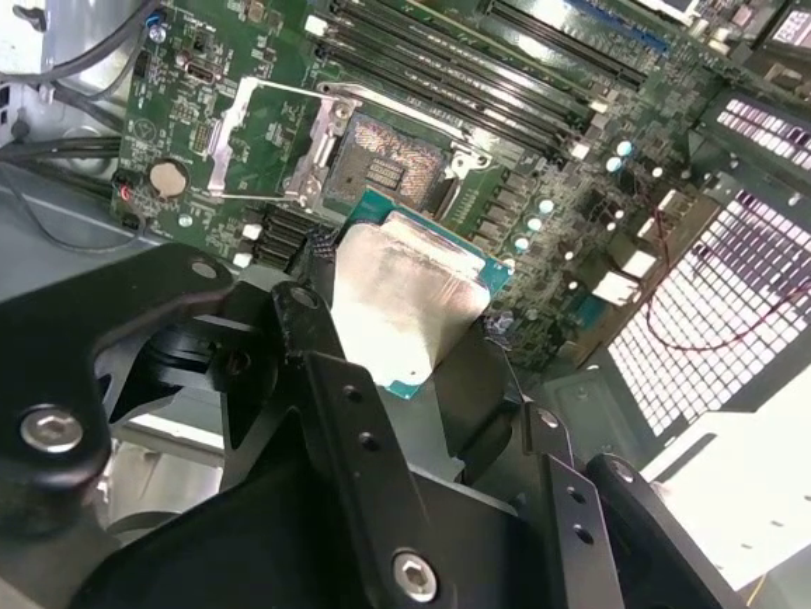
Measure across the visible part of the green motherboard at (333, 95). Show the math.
Actual size ≈ 28.4 cm
Edges: (156, 32), (654, 211)
Size in the image = √((654 - 156)² + (211 - 32)²) = 529 px
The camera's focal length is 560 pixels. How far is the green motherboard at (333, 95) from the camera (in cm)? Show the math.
Distance from the camera = focal length · actual size / size in the image = 560 · 28.4 / 529 = 30.1 cm
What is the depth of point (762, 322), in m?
0.24
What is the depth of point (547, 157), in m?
0.31
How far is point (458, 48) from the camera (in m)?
0.28
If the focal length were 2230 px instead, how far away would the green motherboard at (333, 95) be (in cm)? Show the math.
Distance from the camera = focal length · actual size / size in the image = 2230 · 28.4 / 529 = 119.7 cm
